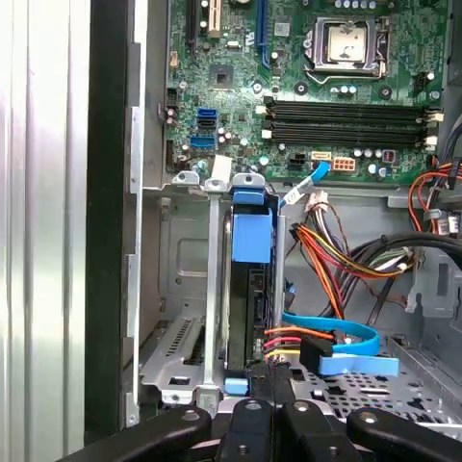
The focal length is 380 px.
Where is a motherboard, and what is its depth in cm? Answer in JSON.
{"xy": [282, 87], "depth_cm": 34.2}
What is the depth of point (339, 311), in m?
0.299
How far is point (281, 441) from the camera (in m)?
0.117
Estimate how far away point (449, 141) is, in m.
0.335
